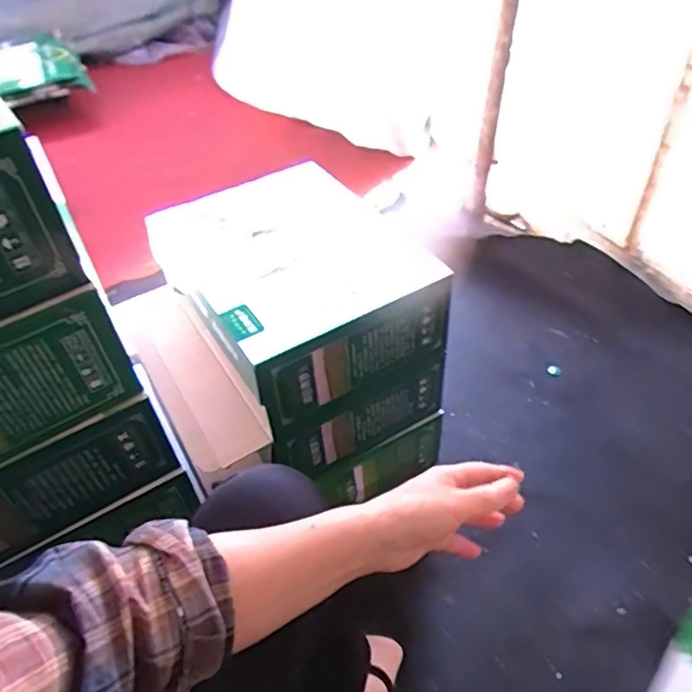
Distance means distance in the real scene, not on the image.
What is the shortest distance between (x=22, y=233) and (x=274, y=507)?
0.986 ft

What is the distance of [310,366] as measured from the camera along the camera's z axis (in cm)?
67.2

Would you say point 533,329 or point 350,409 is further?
point 533,329

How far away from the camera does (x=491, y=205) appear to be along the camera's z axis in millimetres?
1605

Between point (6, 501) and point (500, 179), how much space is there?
1413 millimetres

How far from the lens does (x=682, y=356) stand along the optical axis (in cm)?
114.0

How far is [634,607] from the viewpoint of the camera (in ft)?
2.71

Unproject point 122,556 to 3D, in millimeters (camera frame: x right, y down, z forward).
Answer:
(-148, 139, 386)

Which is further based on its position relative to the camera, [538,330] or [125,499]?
[538,330]

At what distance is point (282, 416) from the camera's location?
27.54 inches

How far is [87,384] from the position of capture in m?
0.55

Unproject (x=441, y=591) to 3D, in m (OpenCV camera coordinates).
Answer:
(0.134, 0.344, 0.818)

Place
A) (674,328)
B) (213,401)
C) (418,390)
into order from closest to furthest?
(418,390) → (213,401) → (674,328)

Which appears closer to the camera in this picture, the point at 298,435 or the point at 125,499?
the point at 125,499

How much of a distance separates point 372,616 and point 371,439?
23.7cm

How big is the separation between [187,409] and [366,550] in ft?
2.05

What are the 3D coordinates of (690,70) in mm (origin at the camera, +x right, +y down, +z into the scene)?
(603, -483, 1020)

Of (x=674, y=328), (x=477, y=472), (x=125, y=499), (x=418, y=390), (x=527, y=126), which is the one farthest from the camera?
(x=527, y=126)

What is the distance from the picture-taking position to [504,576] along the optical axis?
84.7cm

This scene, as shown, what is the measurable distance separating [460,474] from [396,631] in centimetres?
40.1

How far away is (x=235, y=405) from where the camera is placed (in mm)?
988

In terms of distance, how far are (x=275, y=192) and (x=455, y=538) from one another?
613 mm

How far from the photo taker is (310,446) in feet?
2.55
